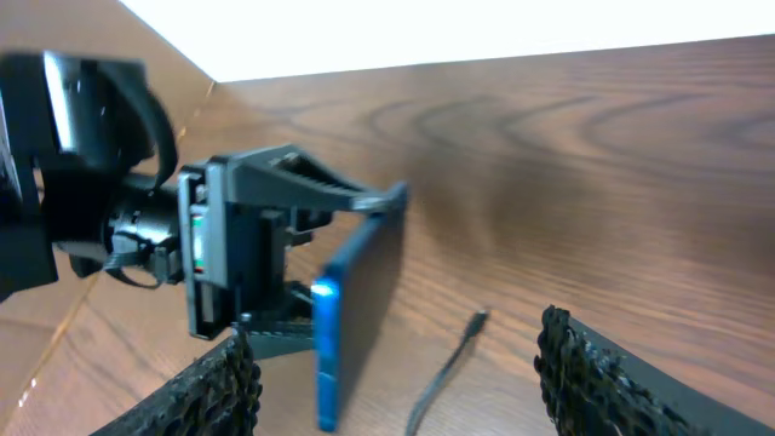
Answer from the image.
How far must the jaws travel forward to reach the level of the phone? No need to be exact. Answer: 56 mm
Quick one: is the phone leftward of the tool tip? Yes or no? Answer: yes
